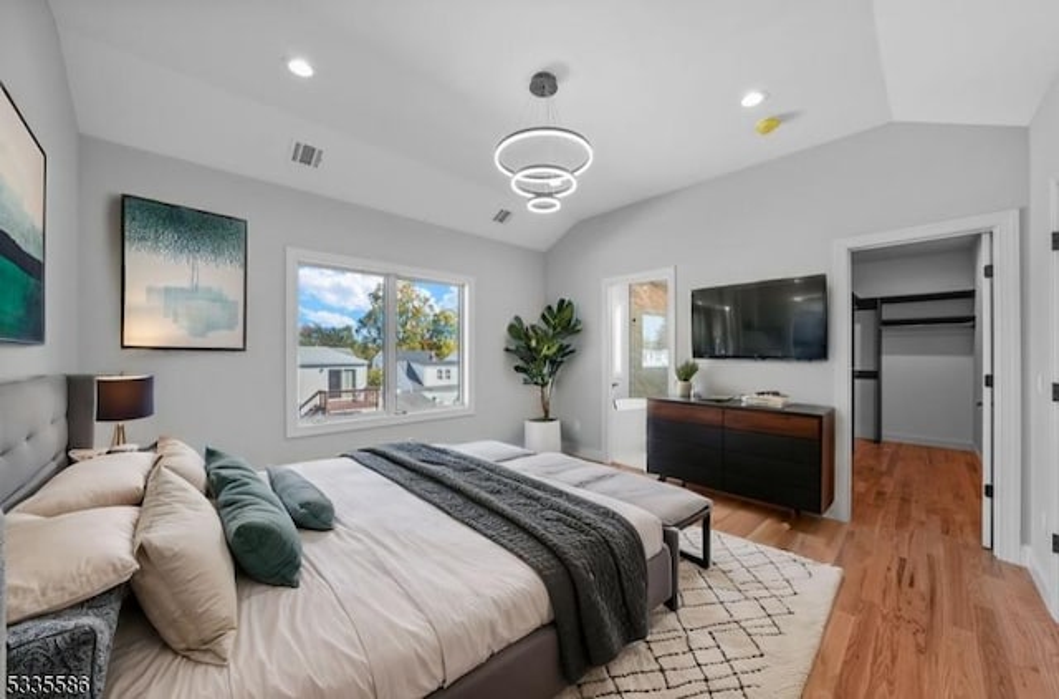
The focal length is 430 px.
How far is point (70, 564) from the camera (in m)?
1.009
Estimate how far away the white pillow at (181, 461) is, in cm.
190.0
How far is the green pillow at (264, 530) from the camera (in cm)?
139.8
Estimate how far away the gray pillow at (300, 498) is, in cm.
183.5
